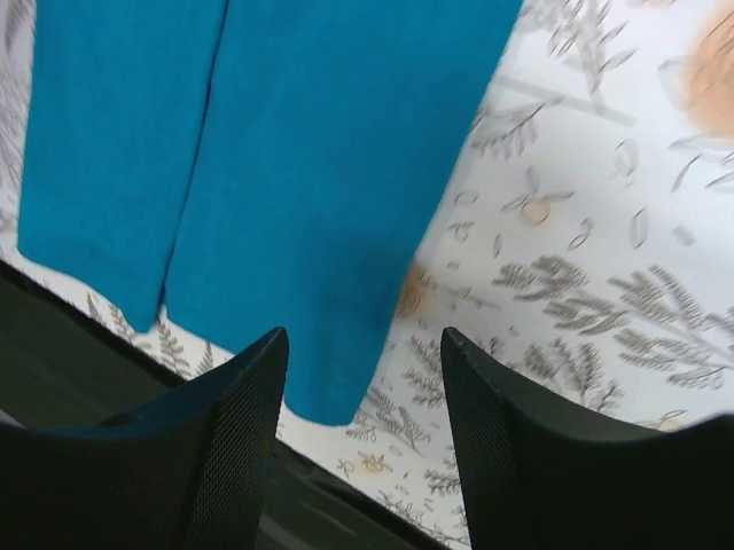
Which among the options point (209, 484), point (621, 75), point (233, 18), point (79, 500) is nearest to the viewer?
point (79, 500)

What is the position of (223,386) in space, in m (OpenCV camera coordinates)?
(-0.031, 0.023, 0.095)

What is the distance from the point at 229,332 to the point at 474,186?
14.0 centimetres

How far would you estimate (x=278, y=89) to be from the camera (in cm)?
18.4

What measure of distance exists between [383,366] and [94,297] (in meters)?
0.186

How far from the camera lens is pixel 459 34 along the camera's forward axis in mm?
153

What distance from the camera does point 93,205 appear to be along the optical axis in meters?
0.240

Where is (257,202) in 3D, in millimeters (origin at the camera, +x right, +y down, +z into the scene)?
(-49, -35, 202)

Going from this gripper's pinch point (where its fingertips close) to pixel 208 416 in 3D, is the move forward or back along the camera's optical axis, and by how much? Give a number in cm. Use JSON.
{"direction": "back", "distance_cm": 7.0}

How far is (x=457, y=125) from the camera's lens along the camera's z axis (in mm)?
162

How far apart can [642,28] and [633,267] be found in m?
0.077

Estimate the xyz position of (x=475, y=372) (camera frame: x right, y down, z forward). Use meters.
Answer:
(0.025, 0.022, 0.105)

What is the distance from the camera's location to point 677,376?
0.163 meters

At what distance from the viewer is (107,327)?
27.4cm

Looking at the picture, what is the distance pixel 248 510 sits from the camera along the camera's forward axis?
103 millimetres

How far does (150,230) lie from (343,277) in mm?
108

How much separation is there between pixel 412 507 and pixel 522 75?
202mm

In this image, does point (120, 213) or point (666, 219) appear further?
point (120, 213)

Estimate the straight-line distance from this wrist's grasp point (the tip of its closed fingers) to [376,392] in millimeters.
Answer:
74

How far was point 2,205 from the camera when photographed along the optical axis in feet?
0.912

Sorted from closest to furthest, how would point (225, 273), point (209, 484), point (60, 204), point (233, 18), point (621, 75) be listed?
1. point (209, 484)
2. point (621, 75)
3. point (233, 18)
4. point (225, 273)
5. point (60, 204)

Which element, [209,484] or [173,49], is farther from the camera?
[173,49]

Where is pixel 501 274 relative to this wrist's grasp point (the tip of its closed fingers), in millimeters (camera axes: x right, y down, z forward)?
(54, -21, 27)

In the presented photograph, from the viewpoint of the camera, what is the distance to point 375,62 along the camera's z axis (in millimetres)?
167

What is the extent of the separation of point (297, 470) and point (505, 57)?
0.226 meters

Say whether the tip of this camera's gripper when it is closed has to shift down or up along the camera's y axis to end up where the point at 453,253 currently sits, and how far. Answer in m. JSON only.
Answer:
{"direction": "up", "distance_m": 0.030}

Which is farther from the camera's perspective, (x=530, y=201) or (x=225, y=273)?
(x=225, y=273)
